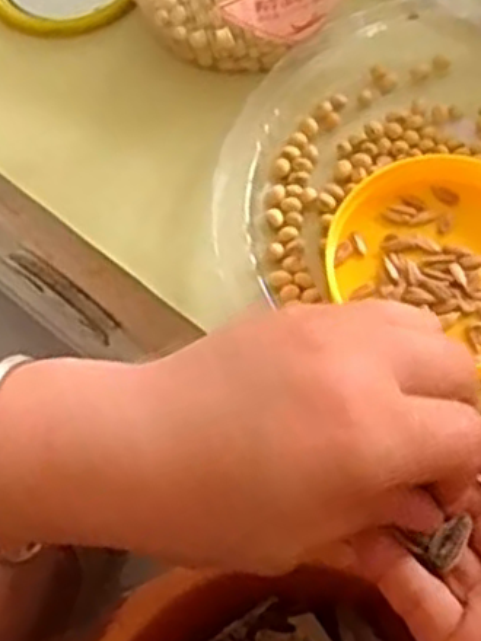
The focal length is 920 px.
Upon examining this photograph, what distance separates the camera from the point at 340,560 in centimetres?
58.1

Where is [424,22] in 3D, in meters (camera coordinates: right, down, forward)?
(0.091, -0.148, 0.440)

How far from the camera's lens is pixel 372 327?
28.1 cm

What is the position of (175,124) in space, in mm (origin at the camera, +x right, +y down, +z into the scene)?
(-31, -95, 442)

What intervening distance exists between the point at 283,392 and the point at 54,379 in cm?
7.5

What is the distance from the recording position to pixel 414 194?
39.8cm

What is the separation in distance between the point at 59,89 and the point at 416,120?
176 mm

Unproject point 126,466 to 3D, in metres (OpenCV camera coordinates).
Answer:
(-0.031, 0.040, 0.267)

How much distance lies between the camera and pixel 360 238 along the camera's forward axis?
39.2 centimetres

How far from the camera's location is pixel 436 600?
11.77 inches

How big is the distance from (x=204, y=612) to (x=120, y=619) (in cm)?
5.9

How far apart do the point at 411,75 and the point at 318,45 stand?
48 millimetres

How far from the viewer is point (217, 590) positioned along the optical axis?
23.66 inches

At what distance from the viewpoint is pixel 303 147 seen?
1.396 ft

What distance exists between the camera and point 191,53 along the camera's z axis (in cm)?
44.8

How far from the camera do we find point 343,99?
435 millimetres

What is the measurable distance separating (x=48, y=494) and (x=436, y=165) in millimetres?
217
